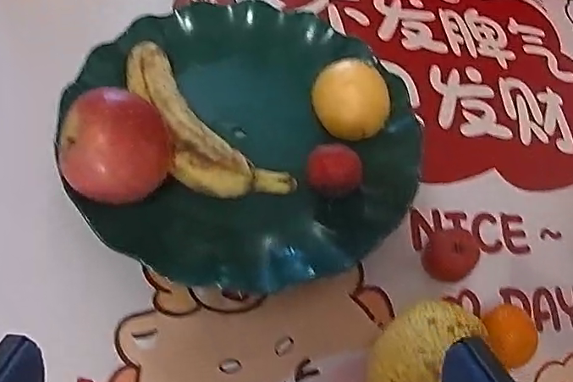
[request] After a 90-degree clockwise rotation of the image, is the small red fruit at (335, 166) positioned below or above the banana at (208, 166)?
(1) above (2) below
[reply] 2
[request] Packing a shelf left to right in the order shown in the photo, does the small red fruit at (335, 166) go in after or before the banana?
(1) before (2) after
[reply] 2
